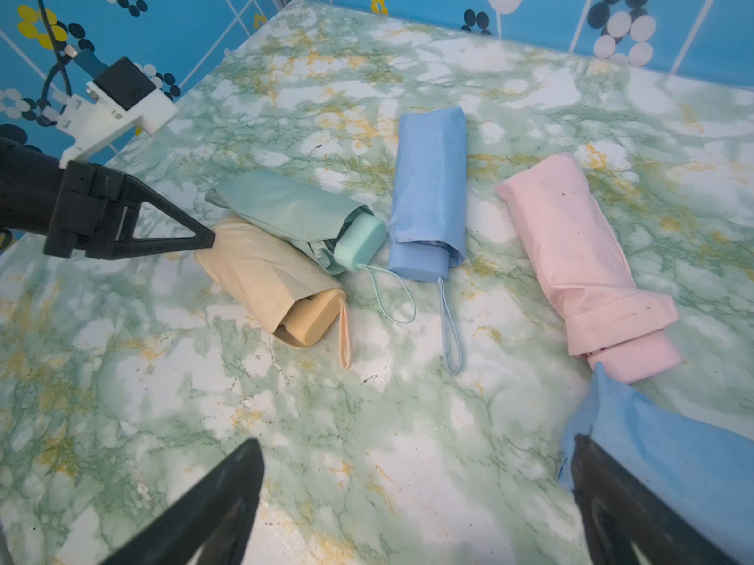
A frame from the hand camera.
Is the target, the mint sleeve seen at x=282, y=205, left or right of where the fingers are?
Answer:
left
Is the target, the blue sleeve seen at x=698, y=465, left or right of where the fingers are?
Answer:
right
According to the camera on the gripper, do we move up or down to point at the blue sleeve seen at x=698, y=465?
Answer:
down
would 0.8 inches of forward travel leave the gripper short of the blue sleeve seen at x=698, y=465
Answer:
yes
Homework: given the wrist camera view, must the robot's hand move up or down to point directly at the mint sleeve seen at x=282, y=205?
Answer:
up
